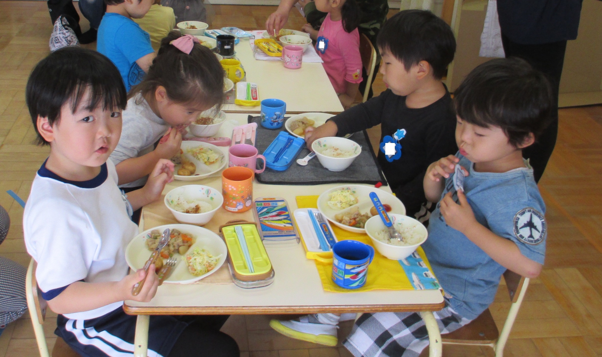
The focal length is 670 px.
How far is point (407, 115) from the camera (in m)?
1.793
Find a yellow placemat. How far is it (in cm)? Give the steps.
Pixel: (375, 269)
Edge pixels: (296, 199), (413, 289)
Apparent size = √((413 - 296)² + (289 - 199)²) = 148 px
Physical size ≈ 28.2 cm
Distance = focal length · physical size / apparent size = 670 · 28.2 / 148 = 127.7 cm
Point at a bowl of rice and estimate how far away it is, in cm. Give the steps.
Pixel: (395, 246)
Edge pixels: (366, 232), (426, 238)
Apparent size = √((426 - 366)² + (238 - 232)²) = 60 px
Physical size ≈ 12.1 cm
Distance = focal length · physical size / apparent size = 670 · 12.1 / 60 = 135.1 cm
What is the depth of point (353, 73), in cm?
252.9
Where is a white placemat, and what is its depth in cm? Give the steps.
Pixel: (264, 57)
Edge pixels: (248, 43), (323, 61)
Apparent size = √((323 - 248)² + (61 - 43)²) = 77 px
Physical size ≈ 27.5 cm
Distance = focal length · physical size / apparent size = 670 · 27.5 / 77 = 239.3 cm
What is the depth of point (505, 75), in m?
1.361
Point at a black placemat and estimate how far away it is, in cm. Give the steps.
Pixel: (314, 167)
Edge pixels: (260, 153), (381, 172)
Apparent size = √((381 - 260)² + (172 - 153)²) = 122 px
Physical size ≈ 29.3 cm
Distance = focal length · physical size / apparent size = 670 · 29.3 / 122 = 160.9 cm
